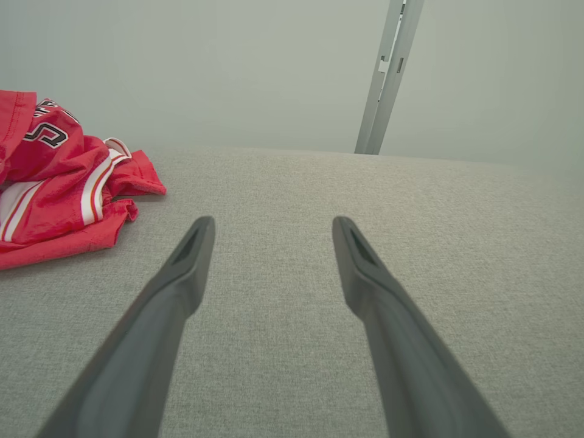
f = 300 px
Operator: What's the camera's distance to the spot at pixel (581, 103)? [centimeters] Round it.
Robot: 83 cm
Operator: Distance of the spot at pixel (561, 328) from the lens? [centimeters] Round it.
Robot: 26 cm
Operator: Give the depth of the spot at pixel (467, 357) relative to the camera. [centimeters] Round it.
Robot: 23 cm
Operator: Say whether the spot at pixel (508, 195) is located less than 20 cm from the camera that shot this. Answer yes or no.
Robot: no
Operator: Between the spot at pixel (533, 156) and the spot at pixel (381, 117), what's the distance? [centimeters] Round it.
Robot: 49 cm
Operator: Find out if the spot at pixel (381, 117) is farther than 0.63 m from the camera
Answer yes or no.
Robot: yes
